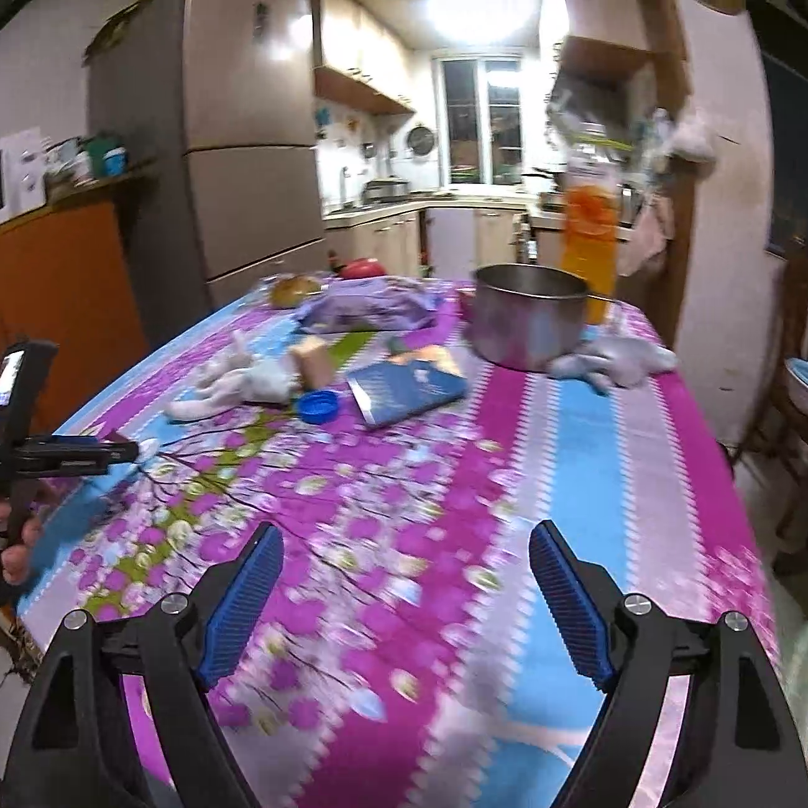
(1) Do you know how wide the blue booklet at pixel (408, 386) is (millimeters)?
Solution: 49 millimeters
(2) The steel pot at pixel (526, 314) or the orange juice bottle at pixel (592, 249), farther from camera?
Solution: the orange juice bottle
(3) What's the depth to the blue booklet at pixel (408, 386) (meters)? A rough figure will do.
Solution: 0.33 meters
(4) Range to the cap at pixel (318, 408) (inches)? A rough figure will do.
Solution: 14 inches
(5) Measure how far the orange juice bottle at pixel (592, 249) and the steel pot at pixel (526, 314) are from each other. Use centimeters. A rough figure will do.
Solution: 20 centimeters
